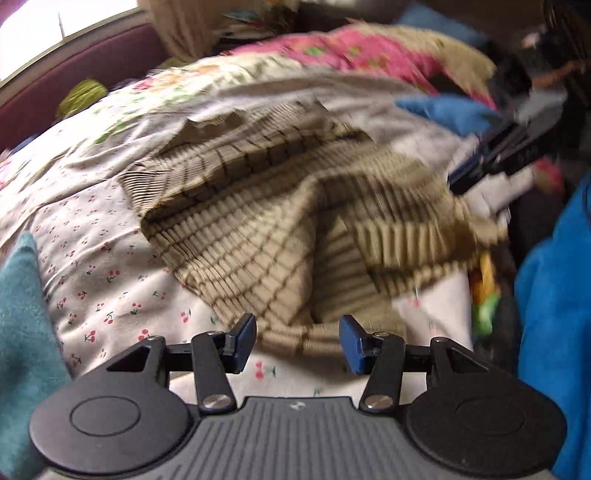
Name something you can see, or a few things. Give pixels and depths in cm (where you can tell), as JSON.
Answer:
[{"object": "pink floral blanket", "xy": [351, 52], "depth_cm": 76.1}, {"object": "blue sleeve", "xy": [554, 295]}, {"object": "blue cloth", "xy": [443, 111], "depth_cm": 44.4}, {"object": "beige ribbed knit garment", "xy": [266, 222], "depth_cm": 28.1}, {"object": "cherry-print bed sheet", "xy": [111, 281], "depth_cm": 26.9}]

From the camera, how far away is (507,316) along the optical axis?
0.18m

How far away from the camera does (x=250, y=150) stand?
36.6 centimetres

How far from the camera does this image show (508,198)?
28.3 cm

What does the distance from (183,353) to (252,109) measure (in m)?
0.55

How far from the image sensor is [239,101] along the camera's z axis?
1.847 feet

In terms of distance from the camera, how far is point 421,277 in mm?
232

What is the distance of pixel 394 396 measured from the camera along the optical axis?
62mm

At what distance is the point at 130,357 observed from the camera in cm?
7.7

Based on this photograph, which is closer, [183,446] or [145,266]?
[183,446]

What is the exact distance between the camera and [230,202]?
322 mm

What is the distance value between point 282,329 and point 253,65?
850 mm

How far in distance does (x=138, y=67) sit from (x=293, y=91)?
1.74m

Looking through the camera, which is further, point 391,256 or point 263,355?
point 391,256

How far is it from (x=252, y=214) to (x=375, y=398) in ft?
0.89

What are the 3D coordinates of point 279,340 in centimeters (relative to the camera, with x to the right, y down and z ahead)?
(-1.3, 6.0, 19.4)

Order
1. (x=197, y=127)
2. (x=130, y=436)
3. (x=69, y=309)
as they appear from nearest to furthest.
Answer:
(x=130, y=436)
(x=69, y=309)
(x=197, y=127)

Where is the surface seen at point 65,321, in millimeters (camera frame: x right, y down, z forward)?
(-265, 73, 226)
